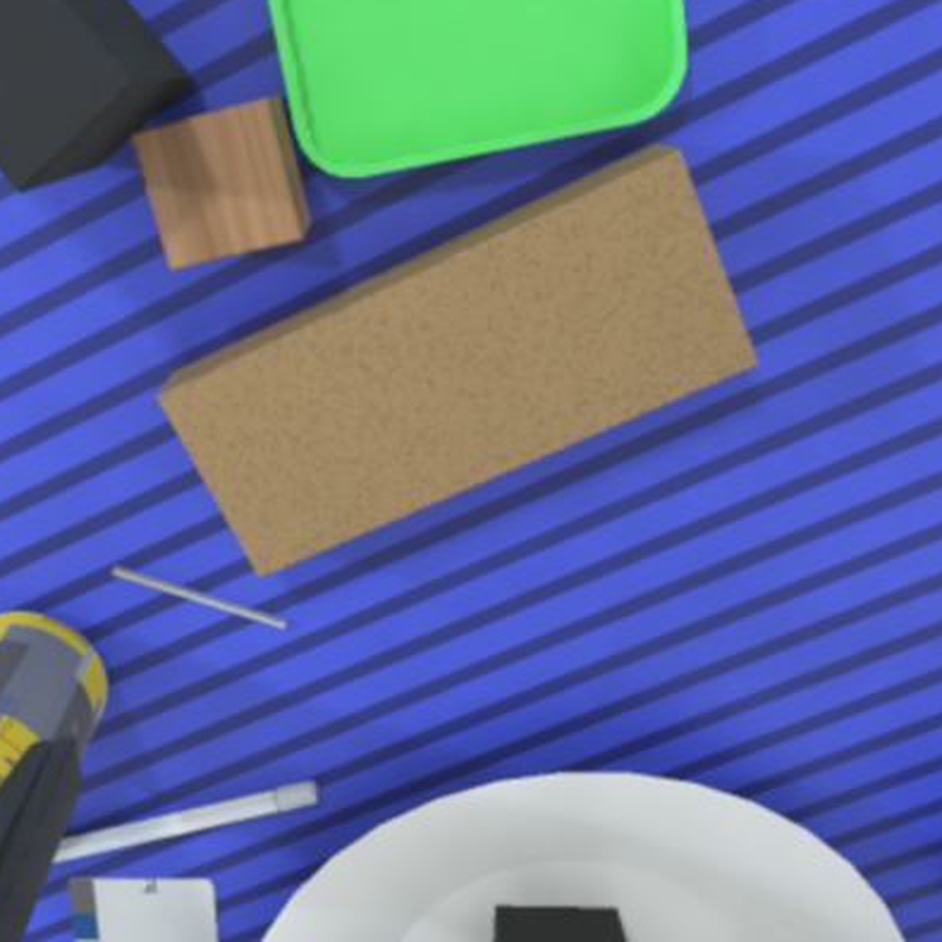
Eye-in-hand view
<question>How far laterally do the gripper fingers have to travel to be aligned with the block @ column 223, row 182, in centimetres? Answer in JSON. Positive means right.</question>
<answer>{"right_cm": -5.3}</answer>
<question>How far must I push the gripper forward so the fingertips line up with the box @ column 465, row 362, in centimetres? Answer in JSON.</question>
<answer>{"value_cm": 18.9}</answer>
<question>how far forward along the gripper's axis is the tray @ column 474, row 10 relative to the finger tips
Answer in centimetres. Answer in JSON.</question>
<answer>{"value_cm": 21.4}</answer>
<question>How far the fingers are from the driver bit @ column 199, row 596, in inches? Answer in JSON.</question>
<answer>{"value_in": 9.7}</answer>
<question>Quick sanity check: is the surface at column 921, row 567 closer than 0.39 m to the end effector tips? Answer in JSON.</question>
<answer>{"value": true}</answer>
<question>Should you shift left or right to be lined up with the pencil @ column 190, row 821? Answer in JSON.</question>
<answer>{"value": "left"}</answer>
